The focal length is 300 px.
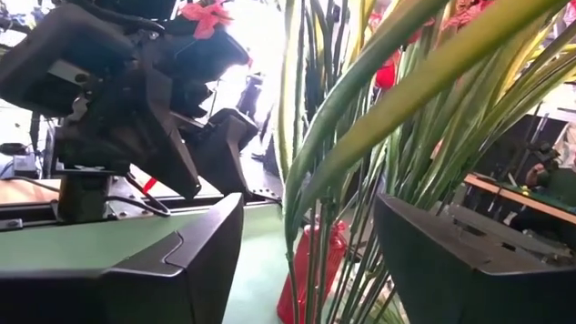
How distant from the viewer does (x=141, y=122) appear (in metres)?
0.170

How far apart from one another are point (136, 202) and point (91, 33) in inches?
12.92

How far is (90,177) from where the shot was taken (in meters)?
0.380

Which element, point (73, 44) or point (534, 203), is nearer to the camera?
point (73, 44)

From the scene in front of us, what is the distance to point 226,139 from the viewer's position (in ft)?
0.776

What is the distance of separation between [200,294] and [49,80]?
6.10 inches

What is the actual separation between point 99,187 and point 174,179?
0.973 feet

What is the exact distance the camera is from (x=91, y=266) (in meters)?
0.329

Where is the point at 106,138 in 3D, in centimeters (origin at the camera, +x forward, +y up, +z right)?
(17.2, 1.4, -10.8)

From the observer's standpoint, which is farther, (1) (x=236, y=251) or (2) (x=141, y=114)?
(2) (x=141, y=114)

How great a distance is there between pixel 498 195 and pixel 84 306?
9.361 ft

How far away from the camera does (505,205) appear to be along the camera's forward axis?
2.409 metres

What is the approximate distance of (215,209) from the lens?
0.088 meters

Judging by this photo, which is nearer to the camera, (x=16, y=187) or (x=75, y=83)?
(x=75, y=83)

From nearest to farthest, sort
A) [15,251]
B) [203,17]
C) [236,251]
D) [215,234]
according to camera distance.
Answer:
[215,234] → [236,251] → [203,17] → [15,251]

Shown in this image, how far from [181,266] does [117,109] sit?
0.487 ft

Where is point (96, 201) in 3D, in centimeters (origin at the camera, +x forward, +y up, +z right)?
(38.9, -5.3, -25.6)

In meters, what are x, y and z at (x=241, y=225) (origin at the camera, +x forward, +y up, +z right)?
(0.100, -0.021, -0.016)

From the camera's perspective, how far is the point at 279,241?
0.514 metres

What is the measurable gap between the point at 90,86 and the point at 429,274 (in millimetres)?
186

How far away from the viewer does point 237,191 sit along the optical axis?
220 mm

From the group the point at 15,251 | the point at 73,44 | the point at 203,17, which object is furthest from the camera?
the point at 15,251

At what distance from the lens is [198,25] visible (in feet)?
0.689
